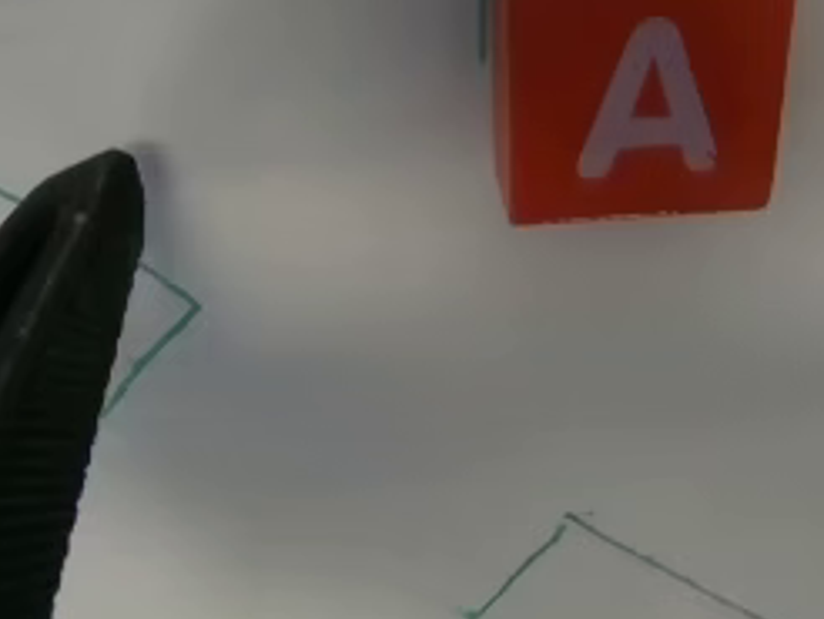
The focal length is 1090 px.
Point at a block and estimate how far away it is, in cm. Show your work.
Location: (634, 11)
Opposite edges: (494, 77), (786, 68)
Size in the image = sqrt((786 - 494)**2 + (77 - 68)**2) = 292 px
Actual size ~ 3.1 cm
Depth = focal length * actual size / size in the image = 1090 * 3.1 / 292 = 11.6 cm
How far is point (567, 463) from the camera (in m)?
0.16
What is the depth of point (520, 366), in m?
0.15
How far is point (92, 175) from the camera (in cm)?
11.7
